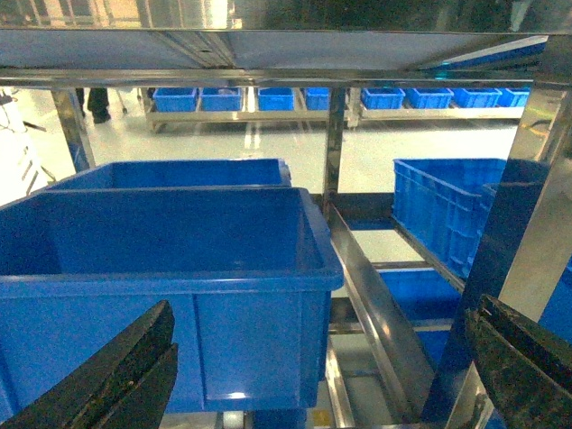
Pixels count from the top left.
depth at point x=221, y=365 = 36.4 cm.
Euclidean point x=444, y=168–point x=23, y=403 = 101.7 cm.
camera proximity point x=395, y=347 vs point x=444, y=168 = Point x=395, y=347.
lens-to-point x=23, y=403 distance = 37.8 cm.
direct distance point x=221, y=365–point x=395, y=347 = 24.6 cm.
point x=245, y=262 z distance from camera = 65.9 cm.
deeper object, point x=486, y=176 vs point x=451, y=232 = Point x=486, y=176.
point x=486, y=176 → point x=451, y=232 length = 45.7 cm.
